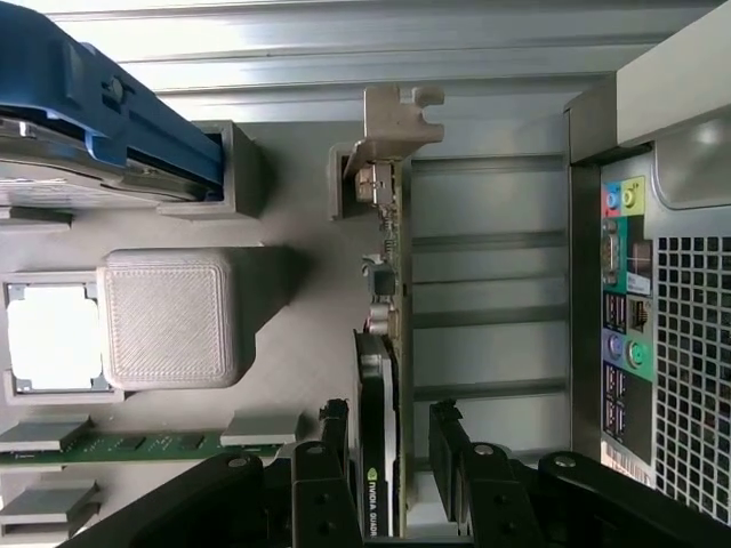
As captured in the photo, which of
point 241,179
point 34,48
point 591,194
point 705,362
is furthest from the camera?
point 591,194

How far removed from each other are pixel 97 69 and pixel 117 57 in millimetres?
163

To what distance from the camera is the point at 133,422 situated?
23.3 centimetres

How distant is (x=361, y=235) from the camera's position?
0.749ft

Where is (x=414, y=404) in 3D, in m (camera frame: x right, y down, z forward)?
(0.027, 0.067, 0.241)

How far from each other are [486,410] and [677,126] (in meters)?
0.16

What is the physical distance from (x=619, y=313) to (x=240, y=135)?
0.19 meters

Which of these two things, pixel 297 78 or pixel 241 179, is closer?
pixel 241 179

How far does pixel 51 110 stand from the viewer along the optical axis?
0.257ft

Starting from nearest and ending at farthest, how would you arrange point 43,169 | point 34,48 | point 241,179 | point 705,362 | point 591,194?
point 34,48 → point 43,169 → point 705,362 → point 241,179 → point 591,194

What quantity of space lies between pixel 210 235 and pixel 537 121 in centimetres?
17.6

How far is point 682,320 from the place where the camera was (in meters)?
0.17

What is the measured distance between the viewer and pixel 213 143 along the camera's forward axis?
176 mm

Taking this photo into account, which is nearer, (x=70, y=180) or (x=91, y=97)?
(x=91, y=97)

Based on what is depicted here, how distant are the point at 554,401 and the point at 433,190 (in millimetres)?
131

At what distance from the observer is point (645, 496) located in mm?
86

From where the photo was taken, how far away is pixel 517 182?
23.1 centimetres

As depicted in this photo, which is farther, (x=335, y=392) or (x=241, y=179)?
(x=335, y=392)

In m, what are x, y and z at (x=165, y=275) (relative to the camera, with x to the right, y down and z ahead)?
(-0.039, -0.001, 0.088)

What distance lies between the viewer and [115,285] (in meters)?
0.09

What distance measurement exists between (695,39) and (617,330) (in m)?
0.12

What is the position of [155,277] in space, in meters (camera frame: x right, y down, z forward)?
(-0.041, 0.000, 0.088)

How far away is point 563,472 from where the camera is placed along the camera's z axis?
0.316 feet
